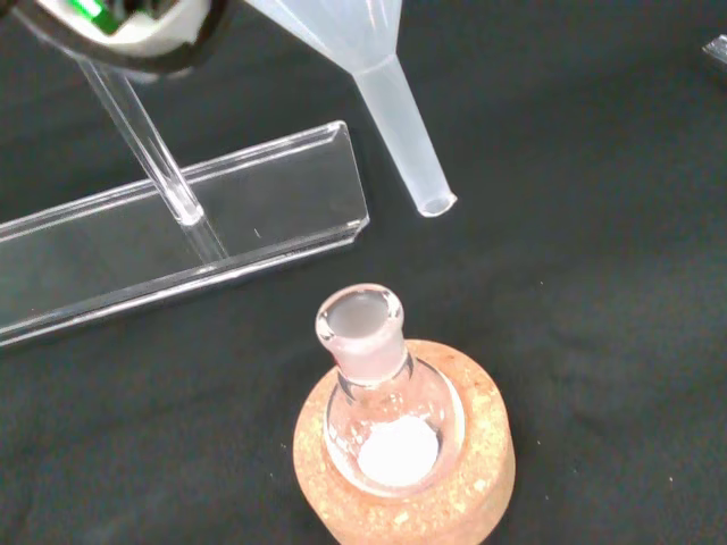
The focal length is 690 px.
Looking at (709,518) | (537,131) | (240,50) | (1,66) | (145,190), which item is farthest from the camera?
(1,66)

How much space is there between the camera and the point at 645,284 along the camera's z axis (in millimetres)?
303

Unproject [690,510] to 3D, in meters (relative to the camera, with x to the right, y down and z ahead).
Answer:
(0.110, 0.081, 0.238)

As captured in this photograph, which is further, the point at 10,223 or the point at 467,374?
the point at 10,223

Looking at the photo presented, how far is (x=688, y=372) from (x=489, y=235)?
0.11 m

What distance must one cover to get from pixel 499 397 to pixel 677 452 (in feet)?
0.22

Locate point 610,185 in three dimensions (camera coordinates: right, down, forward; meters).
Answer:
(0.121, -0.044, 0.346)

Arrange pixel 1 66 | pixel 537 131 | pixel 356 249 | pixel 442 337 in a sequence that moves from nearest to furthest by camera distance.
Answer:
pixel 442 337 → pixel 356 249 → pixel 537 131 → pixel 1 66

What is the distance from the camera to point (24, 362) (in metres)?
0.36

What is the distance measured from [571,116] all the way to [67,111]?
1.217 ft

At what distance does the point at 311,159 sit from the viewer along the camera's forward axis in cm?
41.6

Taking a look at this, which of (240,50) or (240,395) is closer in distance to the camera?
(240,395)

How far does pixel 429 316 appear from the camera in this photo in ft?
1.05

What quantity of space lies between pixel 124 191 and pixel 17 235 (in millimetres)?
71

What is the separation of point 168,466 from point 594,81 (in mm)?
309

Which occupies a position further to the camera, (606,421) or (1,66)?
(1,66)

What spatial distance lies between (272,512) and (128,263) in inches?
7.15

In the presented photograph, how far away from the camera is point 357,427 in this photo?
0.764 ft

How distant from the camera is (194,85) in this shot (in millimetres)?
511

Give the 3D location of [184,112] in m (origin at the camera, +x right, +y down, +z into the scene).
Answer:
(-0.128, -0.113, 0.490)

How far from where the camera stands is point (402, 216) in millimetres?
368

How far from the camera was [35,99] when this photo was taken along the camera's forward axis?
55.6 centimetres

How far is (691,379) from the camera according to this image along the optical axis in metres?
0.27
